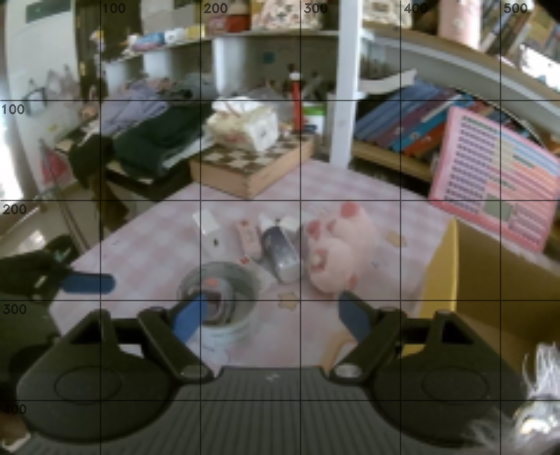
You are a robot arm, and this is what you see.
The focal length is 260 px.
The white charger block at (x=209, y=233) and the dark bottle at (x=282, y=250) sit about 9.3 cm from each other.
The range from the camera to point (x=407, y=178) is 54.8 cm.
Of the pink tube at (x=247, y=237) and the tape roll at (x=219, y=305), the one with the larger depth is the pink tube.
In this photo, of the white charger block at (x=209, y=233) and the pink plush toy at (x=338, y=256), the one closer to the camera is the pink plush toy.
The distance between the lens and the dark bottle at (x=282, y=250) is 30.9 cm.
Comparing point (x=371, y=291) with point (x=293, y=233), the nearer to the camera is point (x=371, y=291).
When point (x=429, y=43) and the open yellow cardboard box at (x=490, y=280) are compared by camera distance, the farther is point (x=429, y=43).
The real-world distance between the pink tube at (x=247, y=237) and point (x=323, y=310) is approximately 13.9 cm.
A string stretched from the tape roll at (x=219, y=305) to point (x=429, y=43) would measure 56.9 cm.
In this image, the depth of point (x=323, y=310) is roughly 28.1 cm.
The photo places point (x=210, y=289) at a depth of 24.6 cm.
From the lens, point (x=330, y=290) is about 27.4 cm away.
